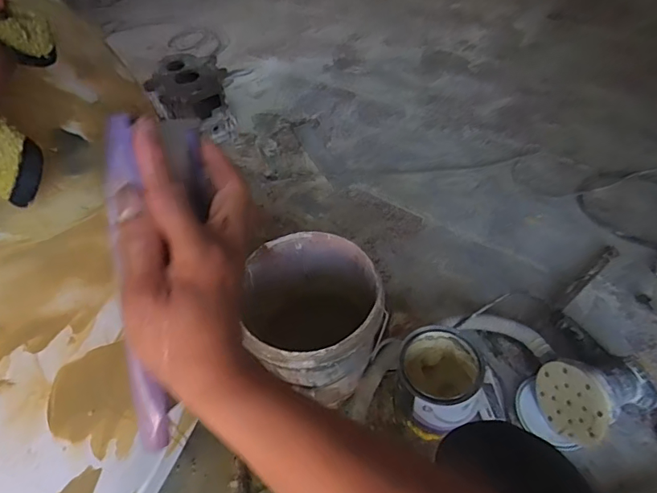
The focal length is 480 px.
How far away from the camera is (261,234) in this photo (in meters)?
1.316

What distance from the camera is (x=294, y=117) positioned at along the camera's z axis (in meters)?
1.630

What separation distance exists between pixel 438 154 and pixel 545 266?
1.507 feet

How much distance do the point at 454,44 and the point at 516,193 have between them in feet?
2.833

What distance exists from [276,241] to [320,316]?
193mm

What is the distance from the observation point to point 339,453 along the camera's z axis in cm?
31.9

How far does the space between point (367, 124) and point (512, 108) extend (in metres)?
0.469

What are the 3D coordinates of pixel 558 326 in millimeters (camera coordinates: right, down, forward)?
(473, 163, 985)

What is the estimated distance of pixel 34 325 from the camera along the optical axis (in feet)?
0.939

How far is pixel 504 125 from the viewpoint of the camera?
1476mm

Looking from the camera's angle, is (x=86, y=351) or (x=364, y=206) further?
(x=364, y=206)

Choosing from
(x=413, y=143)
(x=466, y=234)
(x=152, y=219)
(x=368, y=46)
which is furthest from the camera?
(x=368, y=46)

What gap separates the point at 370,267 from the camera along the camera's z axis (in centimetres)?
88.5

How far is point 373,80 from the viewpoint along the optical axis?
5.655ft

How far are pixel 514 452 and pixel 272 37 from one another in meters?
1.885

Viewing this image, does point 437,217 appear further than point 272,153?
No

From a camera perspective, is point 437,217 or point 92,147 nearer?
point 92,147

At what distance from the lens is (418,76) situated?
1694 mm

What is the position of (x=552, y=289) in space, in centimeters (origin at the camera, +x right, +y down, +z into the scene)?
(50.0, 9.6, 106.8)

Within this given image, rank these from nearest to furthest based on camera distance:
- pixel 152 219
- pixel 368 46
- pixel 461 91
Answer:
1. pixel 152 219
2. pixel 461 91
3. pixel 368 46

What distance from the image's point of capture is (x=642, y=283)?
42.99 inches

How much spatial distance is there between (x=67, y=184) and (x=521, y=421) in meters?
0.882

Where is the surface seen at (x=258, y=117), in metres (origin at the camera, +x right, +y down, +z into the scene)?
(-0.243, -0.451, 1.660)
